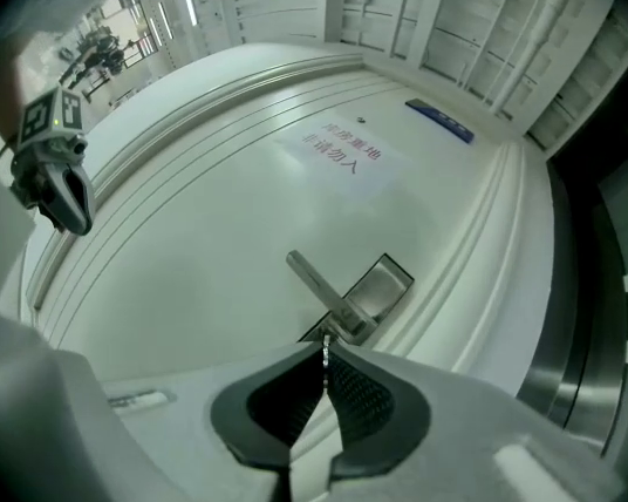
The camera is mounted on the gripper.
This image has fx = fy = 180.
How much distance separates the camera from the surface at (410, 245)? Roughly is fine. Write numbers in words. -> two hundred ninety-one millimetres
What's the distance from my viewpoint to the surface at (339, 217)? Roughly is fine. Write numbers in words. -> three hundred eighteen millimetres
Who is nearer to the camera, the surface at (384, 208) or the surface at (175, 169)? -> the surface at (384, 208)
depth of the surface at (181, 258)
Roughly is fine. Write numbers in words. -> three hundred three millimetres
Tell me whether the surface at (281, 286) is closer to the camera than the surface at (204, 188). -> yes
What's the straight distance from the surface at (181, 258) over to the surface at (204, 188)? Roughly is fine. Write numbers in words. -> one hundred sixty-eight millimetres
